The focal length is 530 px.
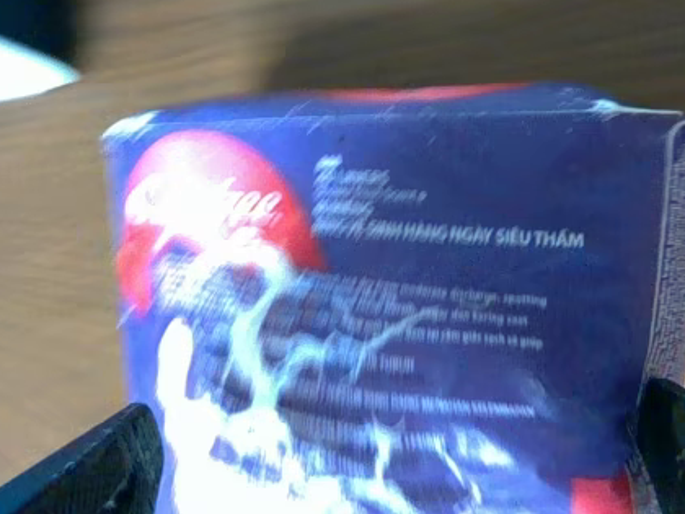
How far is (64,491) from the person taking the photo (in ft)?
0.234

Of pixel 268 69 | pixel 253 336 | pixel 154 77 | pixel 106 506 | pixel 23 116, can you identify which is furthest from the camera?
pixel 23 116

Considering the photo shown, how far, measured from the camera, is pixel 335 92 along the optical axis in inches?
6.19

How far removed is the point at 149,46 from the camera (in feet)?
0.621

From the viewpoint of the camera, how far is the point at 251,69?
17.0 cm

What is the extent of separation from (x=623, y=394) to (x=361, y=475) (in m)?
0.050

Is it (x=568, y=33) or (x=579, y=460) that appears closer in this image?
(x=579, y=460)

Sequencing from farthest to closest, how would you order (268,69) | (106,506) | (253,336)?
(268,69) > (253,336) > (106,506)

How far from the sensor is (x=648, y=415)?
8.7 centimetres

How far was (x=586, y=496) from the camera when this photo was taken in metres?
0.087

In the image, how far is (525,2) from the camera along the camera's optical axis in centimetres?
12.9

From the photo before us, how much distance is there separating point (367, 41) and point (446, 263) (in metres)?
0.087

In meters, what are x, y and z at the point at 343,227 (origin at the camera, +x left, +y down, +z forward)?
(0.000, -0.005, 0.098)

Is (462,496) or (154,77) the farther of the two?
(154,77)

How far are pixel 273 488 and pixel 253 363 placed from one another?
26 mm

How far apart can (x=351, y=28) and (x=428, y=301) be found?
0.096 meters

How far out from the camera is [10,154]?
0.232 metres

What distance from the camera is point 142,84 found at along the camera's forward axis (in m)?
0.192

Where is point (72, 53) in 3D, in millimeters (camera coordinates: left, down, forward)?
(102, -78, 207)

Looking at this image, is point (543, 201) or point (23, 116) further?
point (23, 116)

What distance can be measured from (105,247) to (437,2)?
0.152m

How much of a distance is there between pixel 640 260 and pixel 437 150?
39mm

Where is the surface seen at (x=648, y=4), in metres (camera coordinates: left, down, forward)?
(-0.072, -0.059, 0.116)
